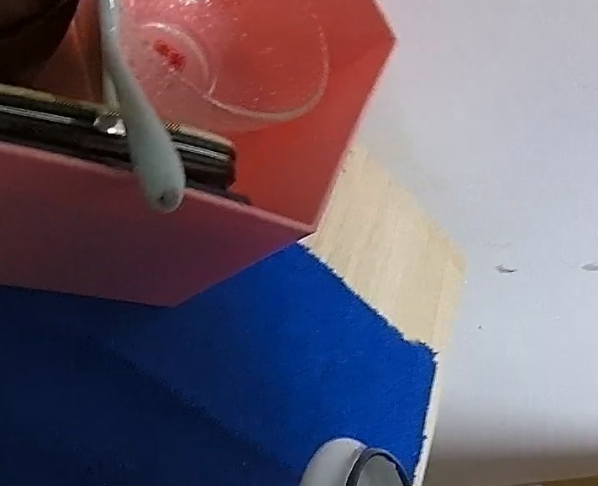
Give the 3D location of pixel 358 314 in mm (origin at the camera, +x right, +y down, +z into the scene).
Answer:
(28, 34, 295)

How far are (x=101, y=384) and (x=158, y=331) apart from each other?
3.1cm

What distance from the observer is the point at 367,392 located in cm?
28.0

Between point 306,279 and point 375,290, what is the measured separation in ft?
0.15

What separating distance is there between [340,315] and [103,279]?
0.404ft

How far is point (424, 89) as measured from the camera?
0.30 metres

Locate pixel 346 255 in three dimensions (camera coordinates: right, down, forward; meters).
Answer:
(0.023, 0.006, 0.303)

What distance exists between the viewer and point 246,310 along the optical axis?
25.0 centimetres

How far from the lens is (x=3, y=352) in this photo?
7.09 inches

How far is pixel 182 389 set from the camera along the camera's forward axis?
0.716ft

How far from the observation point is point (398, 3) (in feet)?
0.88

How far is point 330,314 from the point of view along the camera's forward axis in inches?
11.07

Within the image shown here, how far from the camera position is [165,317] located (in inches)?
8.82

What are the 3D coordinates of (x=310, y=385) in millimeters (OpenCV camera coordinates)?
(5, 60, 259)

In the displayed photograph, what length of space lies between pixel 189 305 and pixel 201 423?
4.4 cm

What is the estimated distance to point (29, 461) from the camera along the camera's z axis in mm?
172

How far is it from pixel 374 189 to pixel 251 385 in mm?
143
